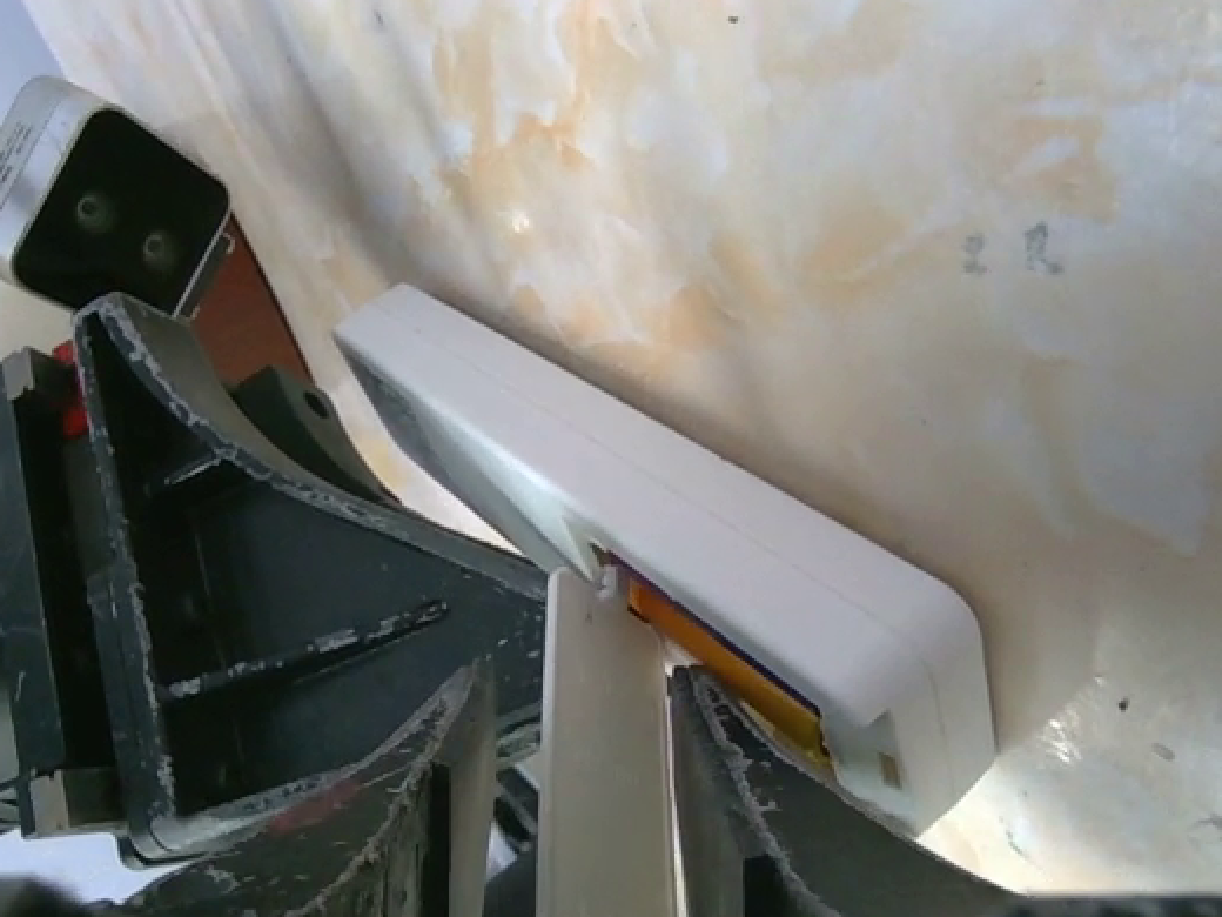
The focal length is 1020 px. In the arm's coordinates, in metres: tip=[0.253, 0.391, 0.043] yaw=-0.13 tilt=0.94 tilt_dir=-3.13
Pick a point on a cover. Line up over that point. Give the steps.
Cover: pixel (607, 864)
Spot straight below the gripper: (610, 665)
Gap right in the image ~ 0.025 m
Gap up in the image ~ 0.004 m
Image right, in the arm's axes = (cos(yaw), sin(yaw)) = (cos(-0.13), sin(-0.13)) = (0.992, -0.130)
Image up, in the arm's axes = (-sin(yaw), cos(yaw)) = (0.130, 0.992)
Move = gap right * image right + gap up * image up = 0.025 * (0.992, -0.130) + 0.004 * (0.130, 0.992) = (0.025, 0.001) m
Target = tip + move = (0.253, 0.391) + (0.025, 0.001) = (0.278, 0.392) m
Length of the move = sqrt(0.025**2 + 0.001**2) = 0.025 m
Lined up to begin with (within 0.02 m)? 0.025 >= 0.02, so no
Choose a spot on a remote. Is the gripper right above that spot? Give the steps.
Remote: pixel (675, 523)
Spot straight below the gripper: (610, 665)
Gap right in the image ~ -0.001 m
Gap up in the image ~ 0.025 m
Image right, in the arm's axes = (cos(yaw), sin(yaw)) = (cos(-0.13), sin(-0.13)) = (0.992, -0.130)
Image up, in the arm's axes = (-sin(yaw), cos(yaw)) = (0.130, 0.992)
Move = gap right * image right + gap up * image up = -0.001 * (0.992, -0.130) + 0.025 * (0.130, 0.992) = (0.002, 0.025) m
Target = tip + move = (0.253, 0.391) + (0.002, 0.025) = (0.255, 0.416) m
Length of the move = sqrt(0.002**2 + 0.025**2) = 0.025 m
Lined up (within 0.02 m)? 0.025 >= 0.02, so no
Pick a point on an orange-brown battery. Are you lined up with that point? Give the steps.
Orange-brown battery: pixel (720, 650)
Spot straight below the gripper: (610, 665)
Gap right in the image ~ 0.014 m
Gap up in the image ~ 0.018 m
Image right, in the arm's axes = (cos(yaw), sin(yaw)) = (cos(-0.13), sin(-0.13)) = (0.992, -0.130)
Image up, in the arm's axes = (-sin(yaw), cos(yaw)) = (0.130, 0.992)
Move = gap right * image right + gap up * image up = 0.014 * (0.992, -0.130) + 0.018 * (0.130, 0.992) = (0.016, 0.016) m
Target = tip + move = (0.253, 0.391) + (0.016, 0.016) = (0.269, 0.407) m
Length of the move = sqrt(0.016**2 + 0.016**2) = 0.023 m
Lined up (within 0.02 m)? 0.023 >= 0.02, so no
